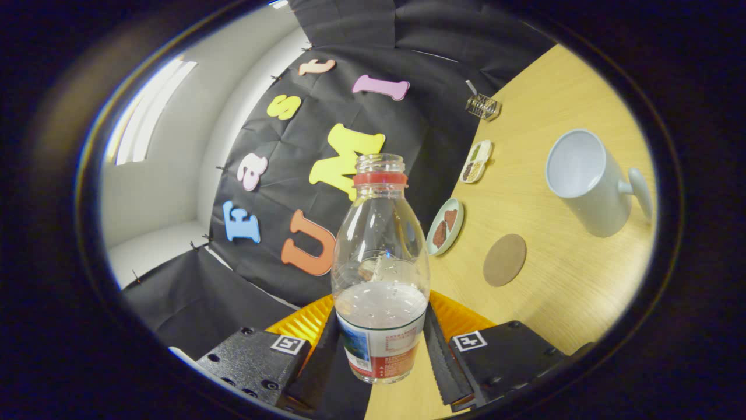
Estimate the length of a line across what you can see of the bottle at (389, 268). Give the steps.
True span: about 5.2 cm
Edge pixels: (332, 268), (428, 268)
Apparent span = 428 - 332 = 96 px
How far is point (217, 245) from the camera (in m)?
1.027
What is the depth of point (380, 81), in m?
0.749
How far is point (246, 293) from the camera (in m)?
0.788
